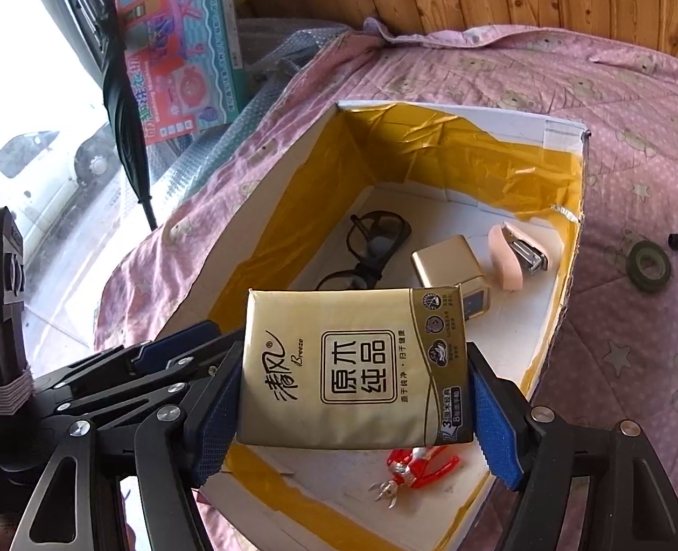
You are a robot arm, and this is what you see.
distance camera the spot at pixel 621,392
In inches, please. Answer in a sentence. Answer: The distance between the lens and the spot at pixel 621,392 is 6.7 inches.
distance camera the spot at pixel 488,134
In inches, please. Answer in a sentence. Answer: The distance between the lens and the spot at pixel 488,134 is 8.8 inches.
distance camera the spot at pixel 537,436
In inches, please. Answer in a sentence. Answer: The distance between the lens and the spot at pixel 537,436 is 2.5 inches.
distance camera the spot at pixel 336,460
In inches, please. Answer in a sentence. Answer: The distance between the lens and the spot at pixel 336,460 is 9.2 inches.
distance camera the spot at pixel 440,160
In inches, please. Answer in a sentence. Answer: The distance between the lens and the spot at pixel 440,160 is 10.9 inches.
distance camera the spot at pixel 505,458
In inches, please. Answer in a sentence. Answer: The distance between the lens and the spot at pixel 505,458 is 2.6 inches.
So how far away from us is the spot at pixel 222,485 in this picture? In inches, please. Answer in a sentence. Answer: Looking through the camera, the spot at pixel 222,485 is about 5.7 inches away.
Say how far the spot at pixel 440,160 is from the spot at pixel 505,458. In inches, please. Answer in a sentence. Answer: The vector from the spot at pixel 440,160 to the spot at pixel 505,458 has a length of 10.3 inches.
